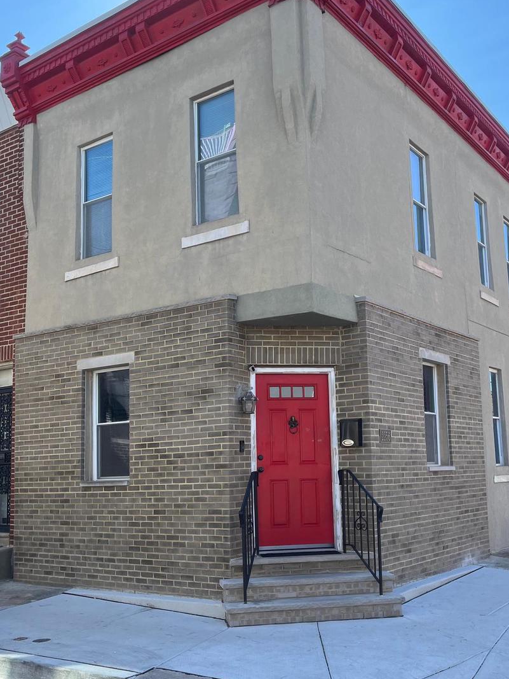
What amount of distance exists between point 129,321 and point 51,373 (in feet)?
5.27

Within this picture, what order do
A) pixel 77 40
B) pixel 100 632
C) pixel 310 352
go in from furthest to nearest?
pixel 77 40 → pixel 310 352 → pixel 100 632

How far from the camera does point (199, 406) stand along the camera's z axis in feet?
30.0

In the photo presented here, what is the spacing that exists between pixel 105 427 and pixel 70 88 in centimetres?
497

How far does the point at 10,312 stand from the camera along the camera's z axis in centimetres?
1176

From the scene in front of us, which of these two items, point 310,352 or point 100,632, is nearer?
point 100,632

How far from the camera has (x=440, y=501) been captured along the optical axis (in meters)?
10.7

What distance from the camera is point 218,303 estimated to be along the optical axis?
9111 millimetres

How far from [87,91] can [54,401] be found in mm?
4451

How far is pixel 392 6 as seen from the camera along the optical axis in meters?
10.7

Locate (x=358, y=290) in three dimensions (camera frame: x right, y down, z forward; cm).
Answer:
(128, -60, 947)

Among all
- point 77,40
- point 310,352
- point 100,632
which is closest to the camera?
point 100,632

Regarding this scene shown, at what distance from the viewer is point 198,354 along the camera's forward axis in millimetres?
9242

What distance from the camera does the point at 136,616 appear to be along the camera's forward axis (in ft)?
27.7

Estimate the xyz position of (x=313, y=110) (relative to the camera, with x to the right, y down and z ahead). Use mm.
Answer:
(691, -2659, 9041)

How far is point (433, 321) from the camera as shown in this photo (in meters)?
11.2

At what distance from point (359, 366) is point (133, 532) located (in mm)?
3444

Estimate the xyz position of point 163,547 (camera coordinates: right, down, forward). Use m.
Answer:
(-1.08, 2.47, 9.20)

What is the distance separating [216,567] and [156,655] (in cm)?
186

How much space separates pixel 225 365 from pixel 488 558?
18.8ft

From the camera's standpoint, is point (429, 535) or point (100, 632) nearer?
point (100, 632)

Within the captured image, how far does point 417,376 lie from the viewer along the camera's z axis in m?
10.5
